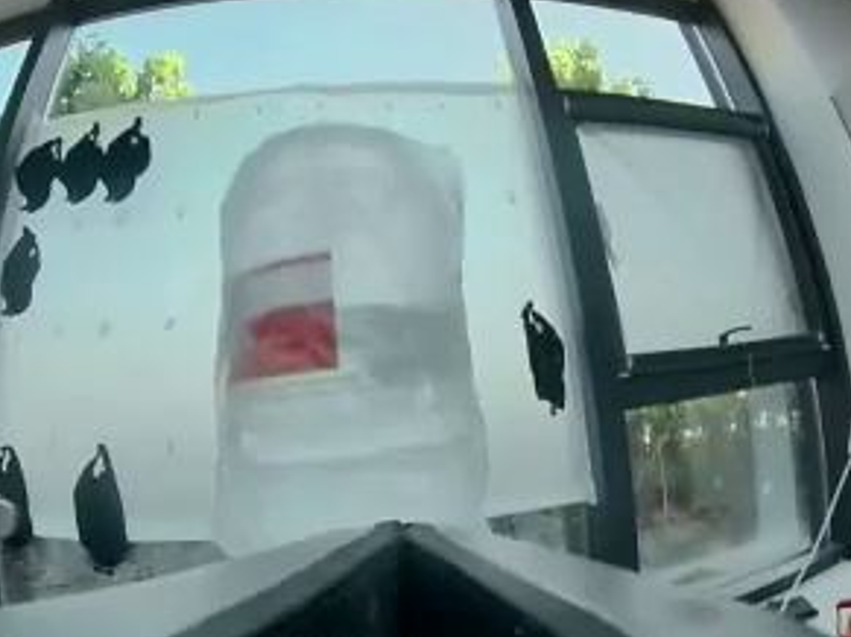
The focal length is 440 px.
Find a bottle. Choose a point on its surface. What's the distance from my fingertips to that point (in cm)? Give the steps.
Where the fingertips would meet: at (373, 523), depth ≈ 10.7 cm
Bottle: at (349, 410), depth ≈ 33.2 cm
Forward = object depth - fingertip depth = 33.2 - 10.7 = 22.5 cm
Right of the fingertips ≈ -3.3 cm
Down from the fingertips ≈ 1.9 cm
Distance = sqrt(forward^2 + right^2 + down^2) = sqrt(22.5^2 + (-3.3)^2 + 1.9^2) = 22.8 cm
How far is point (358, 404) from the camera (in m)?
0.333
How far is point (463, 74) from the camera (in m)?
1.328
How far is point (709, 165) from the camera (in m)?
1.260
